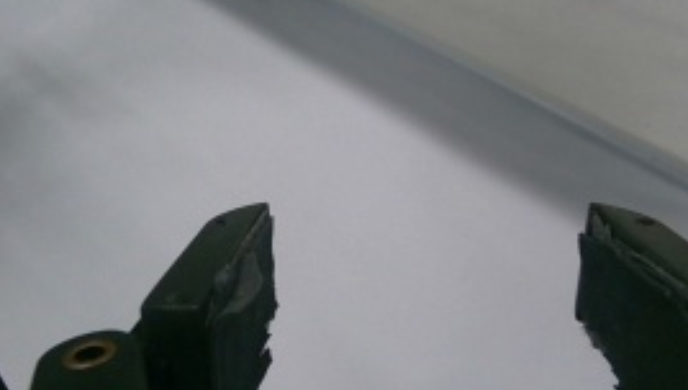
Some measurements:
(1) the depth at the spot at pixel (532,209)? A rough figure will do.
Solution: 10 in.
(2) Let me know whether the spot at pixel (270,111) is farther from the camera than 21 in.
Solution: No.
(3) Measure how far the spot at pixel (465,62) and the spot at pixel (209,47) are from each other. A rough figure will do.
Solution: 7 in.
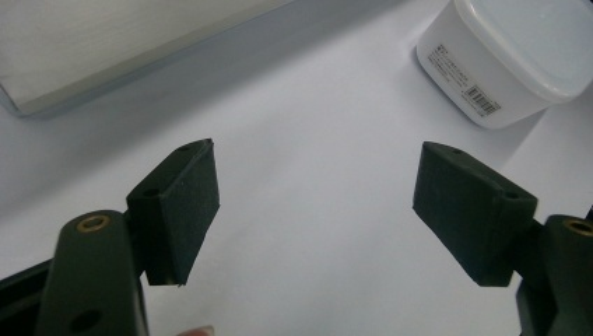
(4) the depth at the spot at pixel (73,37)? A rough figure will do.
Solution: 7 in.
(5) Let me know whether the spot at pixel (404,182) is farther from the camera than 19 in.
Solution: No.
(6) Measure how far the spot at pixel (167,317) and the spot at pixel (259,282) are from each other. A rough figure will do.
Solution: 2 in.
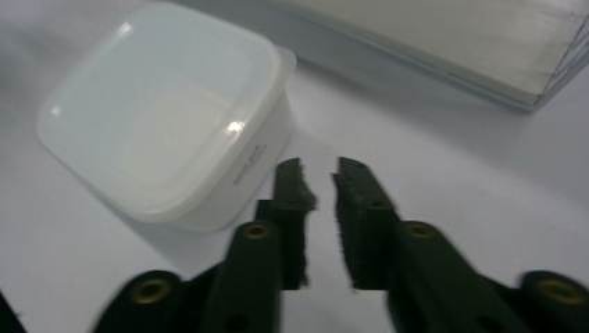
(7) the depth at the spot at pixel (481,126)? A rough figure will do.
Solution: 8 in.
(8) Let me know whether the spot at pixel (214,142) is farther from the camera than 3 in.
Solution: Yes.
(9) Measure how far the spot at pixel (92,60) and the spot at pixel (481,126) are from each other. A rough figure will do.
Solution: 10 in.
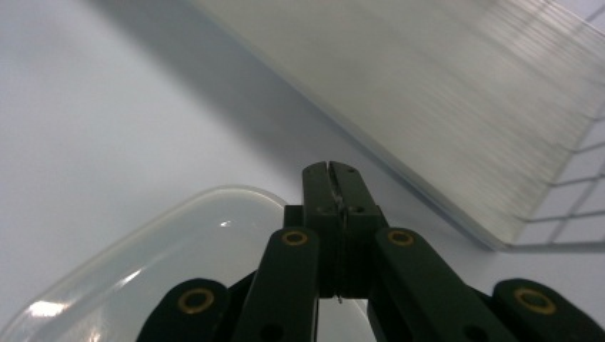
(10) the depth at the spot at pixel (113,66)? A rough figure will do.
Solution: 8 in.
(11) Let me know whether the spot at pixel (17,272) is farther from the camera than 9 in.
Solution: No.
(12) Measure how far the spot at pixel (214,208) and the spot at pixel (30,258) are from each other. A rough figure will do.
Solution: 4 in.
